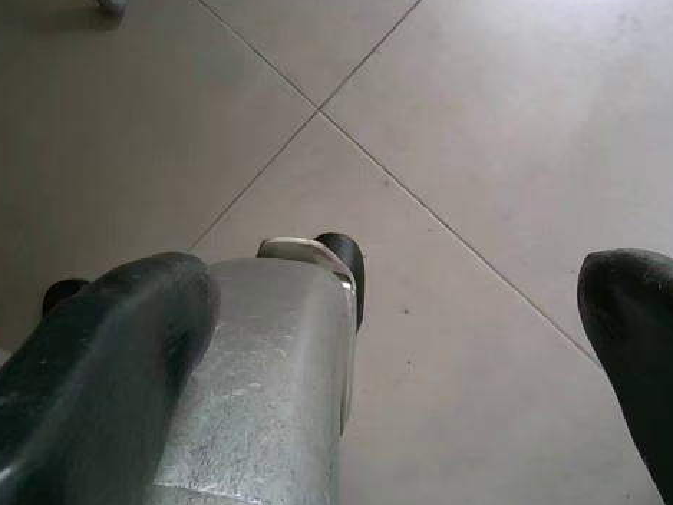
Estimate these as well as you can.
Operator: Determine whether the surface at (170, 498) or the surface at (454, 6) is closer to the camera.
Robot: surface at (170, 498)
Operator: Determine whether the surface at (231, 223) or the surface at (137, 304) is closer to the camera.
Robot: surface at (137, 304)
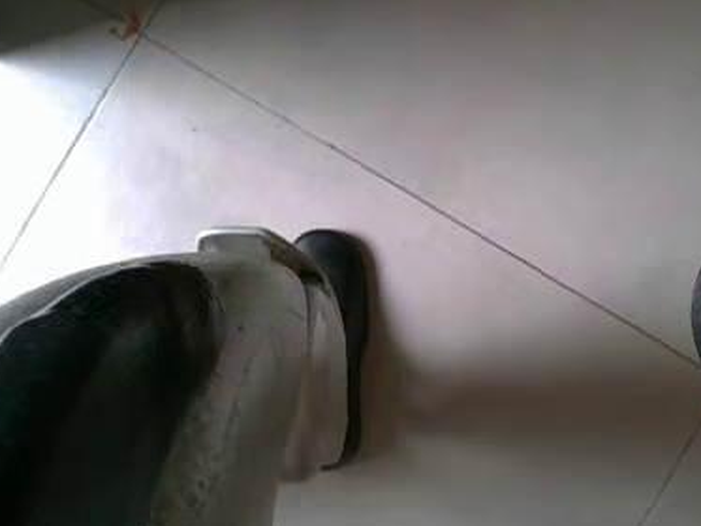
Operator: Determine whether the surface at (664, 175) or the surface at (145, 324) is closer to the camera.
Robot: surface at (145, 324)
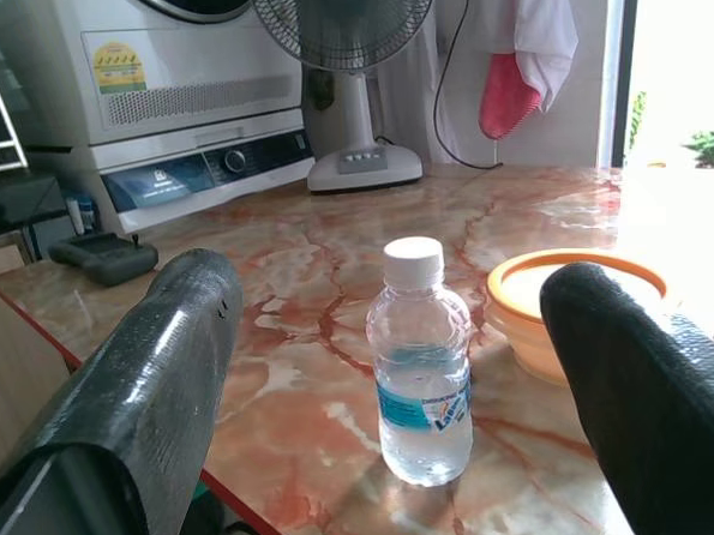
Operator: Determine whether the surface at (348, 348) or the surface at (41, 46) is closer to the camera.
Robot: surface at (348, 348)
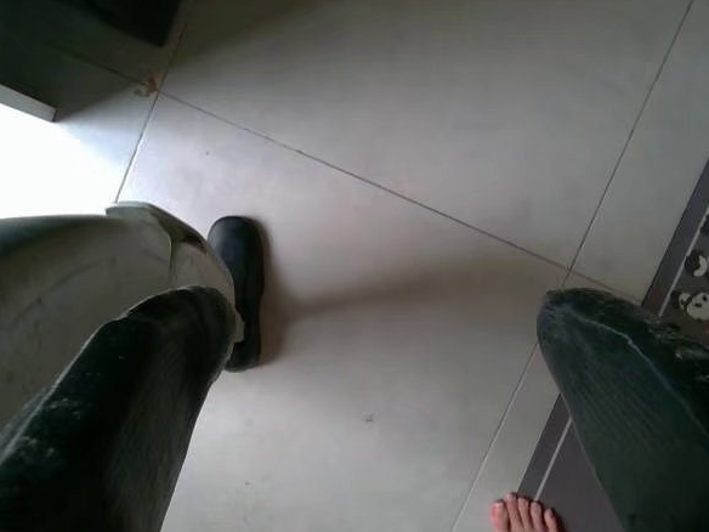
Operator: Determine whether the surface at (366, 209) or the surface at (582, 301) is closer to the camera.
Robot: surface at (582, 301)
